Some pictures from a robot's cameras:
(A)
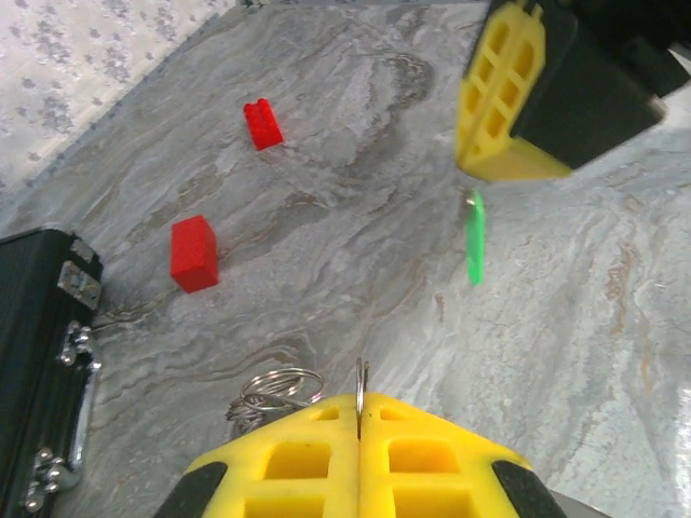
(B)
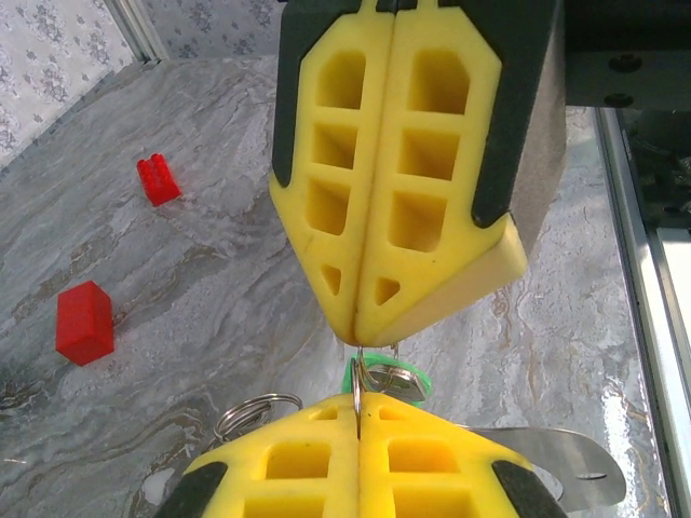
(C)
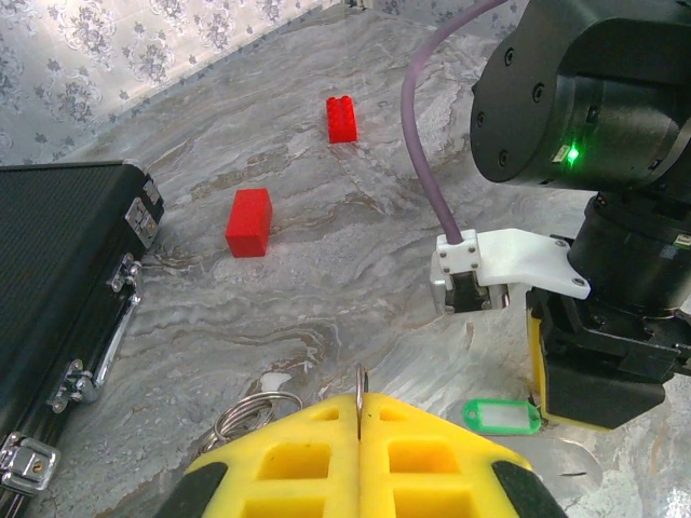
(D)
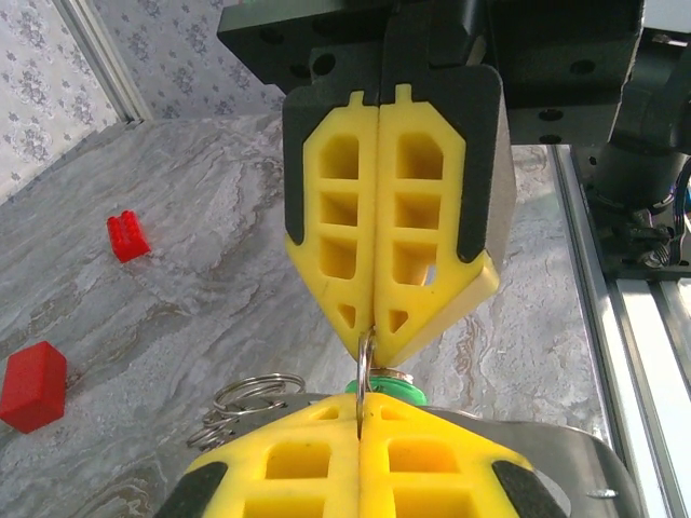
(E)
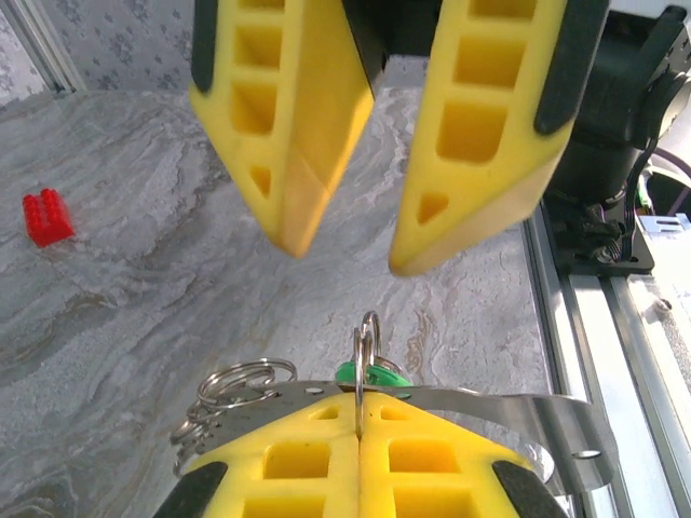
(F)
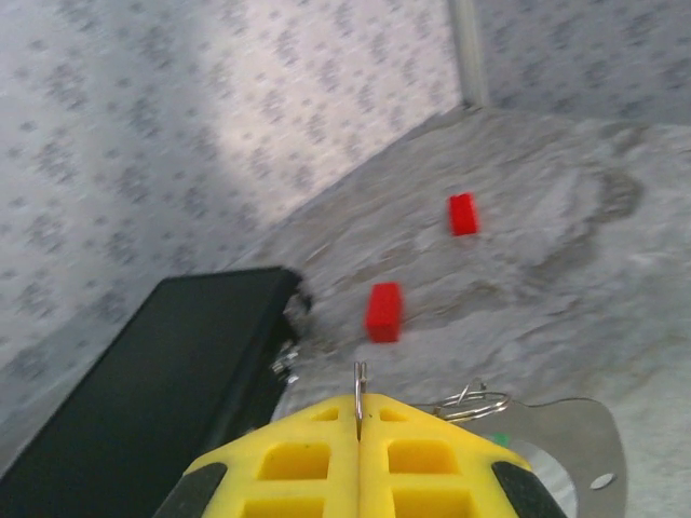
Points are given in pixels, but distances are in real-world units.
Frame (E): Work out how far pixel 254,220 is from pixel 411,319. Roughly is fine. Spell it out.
eighteen centimetres
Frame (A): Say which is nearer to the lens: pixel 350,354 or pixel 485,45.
pixel 485,45
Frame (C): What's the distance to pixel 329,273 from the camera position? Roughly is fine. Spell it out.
thirty-six centimetres
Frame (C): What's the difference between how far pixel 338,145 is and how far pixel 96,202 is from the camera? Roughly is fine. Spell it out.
fourteen centimetres
